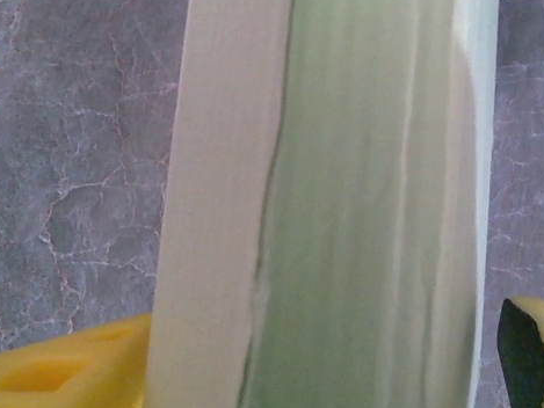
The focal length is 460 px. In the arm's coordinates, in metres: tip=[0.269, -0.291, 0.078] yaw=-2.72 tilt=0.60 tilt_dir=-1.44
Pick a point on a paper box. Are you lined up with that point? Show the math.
Paper box: at (360, 164)
Spot straight below the gripper: (336, 321)
Gap right in the picture ≈ -0.003 m
Gap up in the picture ≈ 0.030 m
Picture right, in the arm's axes = (cos(yaw), sin(yaw)) = (cos(-2.72), sin(-2.72)) = (-0.912, -0.409)
Picture up, in the arm's axes = (-sin(yaw), cos(yaw)) = (0.409, -0.912)
Move = gap right × picture right + gap up × picture up = -0.003 × (-0.912, -0.409) + 0.030 × (0.409, -0.912) = (0.015, -0.026) m
Goal = tip + move = (0.269, -0.291) + (0.015, -0.026) = (0.284, -0.317) m
Length of the move = √(0.015² + (-0.026)²) = 0.030 m
Lined up (within 0.02 m)? 0.030 ≥ 0.02, so no
